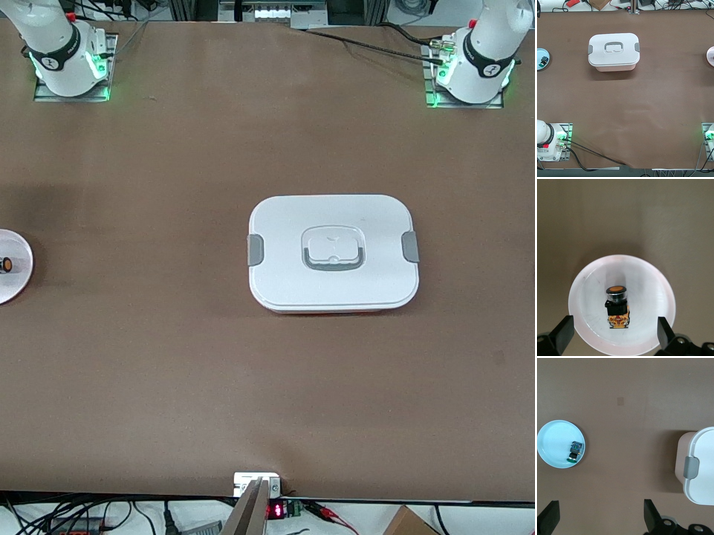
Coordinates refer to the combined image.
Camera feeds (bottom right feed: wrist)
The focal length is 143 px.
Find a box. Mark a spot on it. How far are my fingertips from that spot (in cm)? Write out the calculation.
Where the fingertips would meet: pixel (602, 502), depth ~ 16.4 cm
Box: pixel (710, 464), depth ~ 40.2 cm
Forward = object depth - fingertip depth = 40.2 - 16.4 = 23.8 cm
Right of the fingertips ~ 29.0 cm
Down from the fingertips ~ -1.5 cm
Straight-line distance = sqrt(forward**2 + right**2 + down**2) = sqrt(23.8**2 + 29.0**2 + (-1.5)**2) = 37.5 cm
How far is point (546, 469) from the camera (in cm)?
57.5
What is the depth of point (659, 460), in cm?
56.1
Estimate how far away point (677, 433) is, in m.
0.541
